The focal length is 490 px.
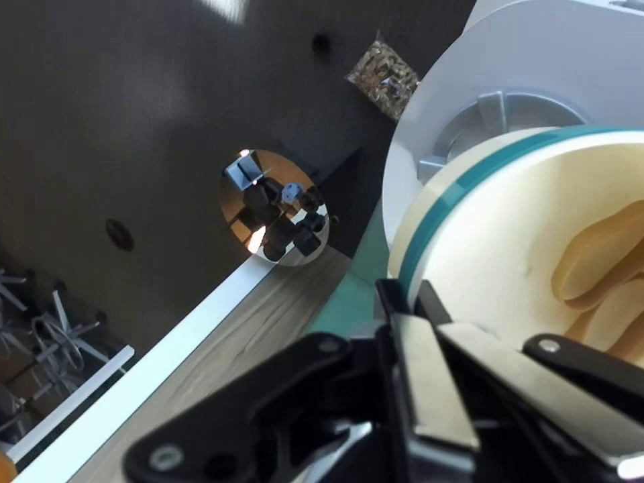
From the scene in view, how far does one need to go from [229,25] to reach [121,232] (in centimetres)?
157.1

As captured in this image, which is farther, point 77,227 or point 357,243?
point 77,227

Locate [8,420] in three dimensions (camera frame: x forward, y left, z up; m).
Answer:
(2.936, 1.888, -1.078)

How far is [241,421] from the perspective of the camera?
95 mm

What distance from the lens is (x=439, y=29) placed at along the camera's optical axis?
4.930 feet

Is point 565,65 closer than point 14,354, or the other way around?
point 565,65

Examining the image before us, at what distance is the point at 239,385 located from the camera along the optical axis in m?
0.107

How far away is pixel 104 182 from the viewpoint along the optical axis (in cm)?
275.0

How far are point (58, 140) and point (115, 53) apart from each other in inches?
32.76

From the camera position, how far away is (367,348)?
12.6 cm

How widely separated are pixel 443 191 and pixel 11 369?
4.459 meters

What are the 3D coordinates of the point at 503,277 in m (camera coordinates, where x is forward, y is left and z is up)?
(0.193, -0.071, -0.014)

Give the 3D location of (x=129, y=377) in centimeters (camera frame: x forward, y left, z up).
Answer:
(146.5, 57.8, -40.7)

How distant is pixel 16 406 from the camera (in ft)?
9.841

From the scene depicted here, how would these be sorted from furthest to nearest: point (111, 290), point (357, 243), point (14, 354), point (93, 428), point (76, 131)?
point (14, 354) → point (111, 290) → point (76, 131) → point (357, 243) → point (93, 428)

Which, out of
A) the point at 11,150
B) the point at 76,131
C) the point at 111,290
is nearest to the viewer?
the point at 76,131

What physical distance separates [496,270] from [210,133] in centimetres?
212.0

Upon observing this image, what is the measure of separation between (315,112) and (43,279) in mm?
2962

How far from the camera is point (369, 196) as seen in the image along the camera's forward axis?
1.934 metres

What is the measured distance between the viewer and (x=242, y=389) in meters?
0.105

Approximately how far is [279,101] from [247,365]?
3.291 feet

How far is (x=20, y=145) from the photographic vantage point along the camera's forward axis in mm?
2972

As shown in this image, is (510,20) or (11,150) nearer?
(510,20)
